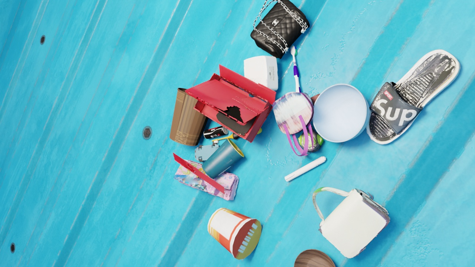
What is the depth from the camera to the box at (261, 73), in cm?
104.4
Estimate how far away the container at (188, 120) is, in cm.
114.6
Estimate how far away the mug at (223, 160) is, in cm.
106.7
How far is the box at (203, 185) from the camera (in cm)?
112.2
